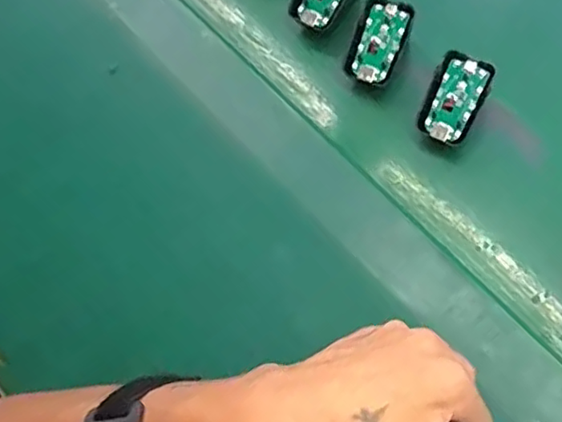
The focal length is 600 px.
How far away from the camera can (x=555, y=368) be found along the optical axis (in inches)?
14.70

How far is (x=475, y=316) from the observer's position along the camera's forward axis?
1.325ft

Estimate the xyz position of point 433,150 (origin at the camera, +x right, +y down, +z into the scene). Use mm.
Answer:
(124, -48, 471)

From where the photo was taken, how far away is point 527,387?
376mm

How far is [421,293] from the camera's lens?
0.423 m

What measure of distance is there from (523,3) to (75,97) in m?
0.454

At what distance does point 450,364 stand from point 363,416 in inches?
2.00

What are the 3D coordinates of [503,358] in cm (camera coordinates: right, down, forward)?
(15.1, 10.0, 38.6)

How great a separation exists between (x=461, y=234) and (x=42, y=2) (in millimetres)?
454

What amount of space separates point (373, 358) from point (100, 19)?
0.490 metres

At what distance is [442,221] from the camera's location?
44.0 centimetres

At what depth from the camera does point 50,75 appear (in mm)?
662

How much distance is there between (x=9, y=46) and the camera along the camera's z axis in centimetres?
63.5

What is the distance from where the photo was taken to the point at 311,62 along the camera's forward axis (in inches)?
20.60

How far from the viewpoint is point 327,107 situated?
499 millimetres

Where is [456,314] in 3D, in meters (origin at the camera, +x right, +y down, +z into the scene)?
(0.124, 0.073, 0.409)
